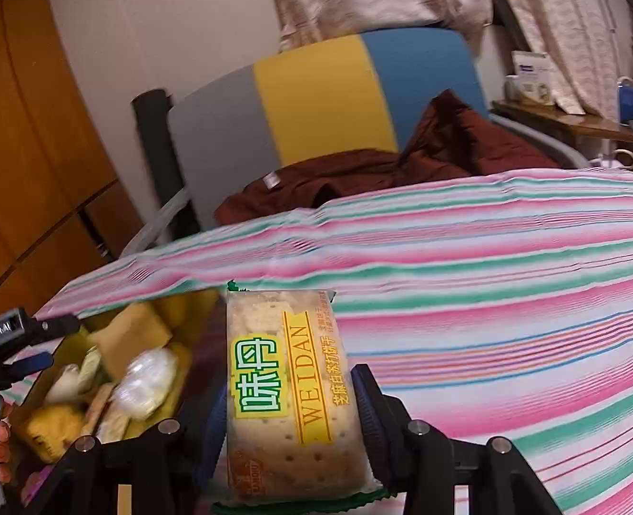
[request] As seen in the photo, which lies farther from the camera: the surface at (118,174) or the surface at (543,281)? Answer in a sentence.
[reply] Measured from the camera, the farther of the surface at (118,174) and the surface at (543,281) is the surface at (118,174).
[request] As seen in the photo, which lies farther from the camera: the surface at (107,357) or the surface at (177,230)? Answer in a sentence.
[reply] Measured from the camera, the farther of the surface at (107,357) and the surface at (177,230) is the surface at (177,230).
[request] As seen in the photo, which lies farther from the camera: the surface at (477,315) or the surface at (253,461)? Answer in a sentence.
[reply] Measured from the camera, the farther of the surface at (477,315) and the surface at (253,461) is the surface at (477,315).
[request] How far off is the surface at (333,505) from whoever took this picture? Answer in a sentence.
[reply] Looking through the camera, the surface at (333,505) is about 0.073 m away.
